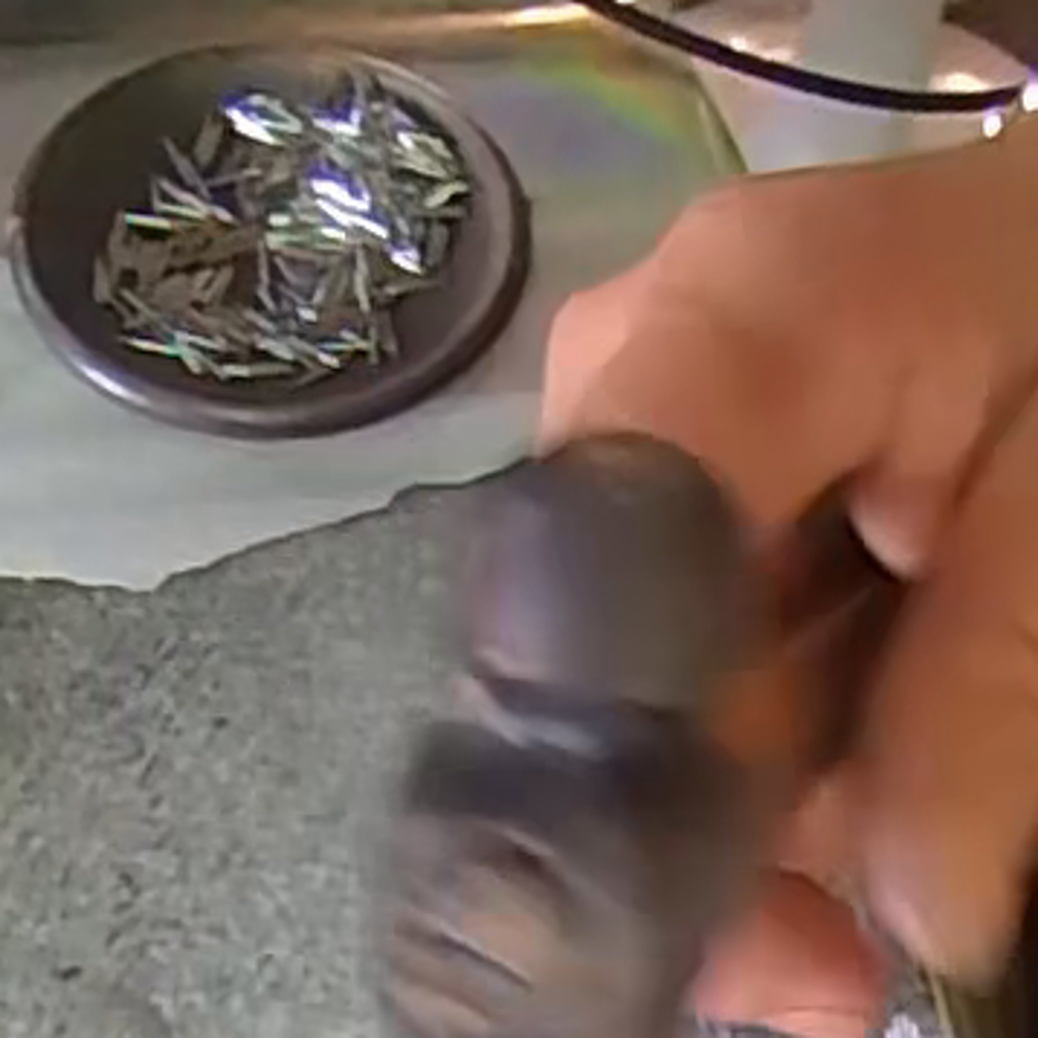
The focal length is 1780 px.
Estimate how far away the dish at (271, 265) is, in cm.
41.0
